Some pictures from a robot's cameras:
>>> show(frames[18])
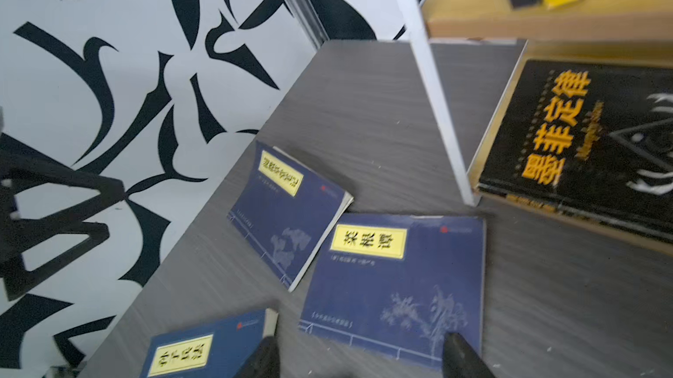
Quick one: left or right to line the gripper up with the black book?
right

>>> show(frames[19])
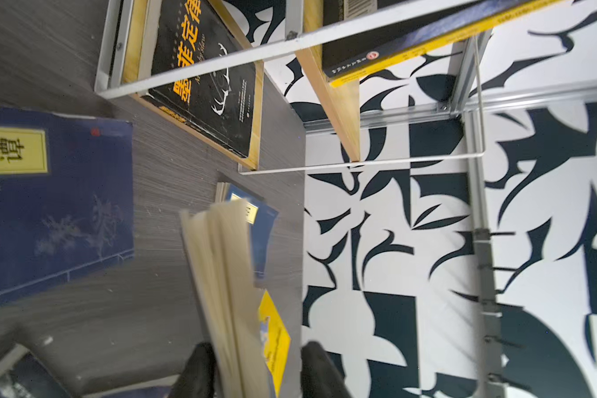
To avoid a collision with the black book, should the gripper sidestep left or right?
right

